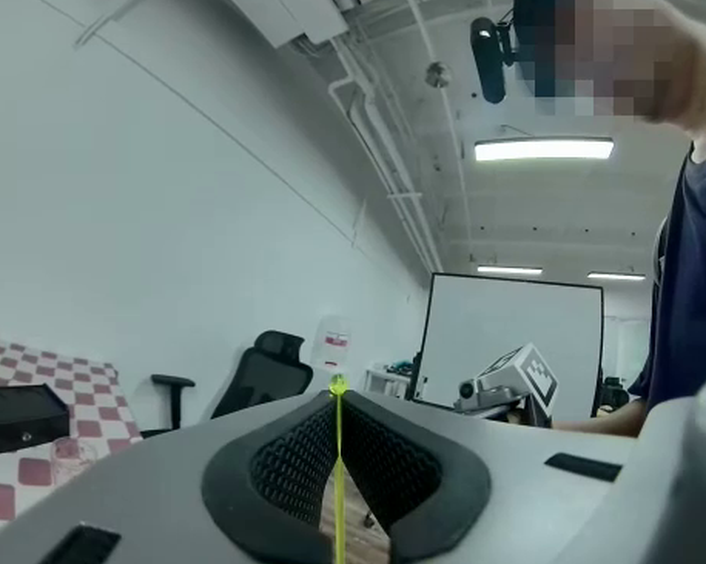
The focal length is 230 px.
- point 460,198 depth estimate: 361.0 centimeters
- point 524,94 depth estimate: 165.9 centimeters
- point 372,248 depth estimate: 286.9 centimeters
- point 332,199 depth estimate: 209.9 centimeters
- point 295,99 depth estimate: 155.4 centimeters
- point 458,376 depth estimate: 138.8 centimeters
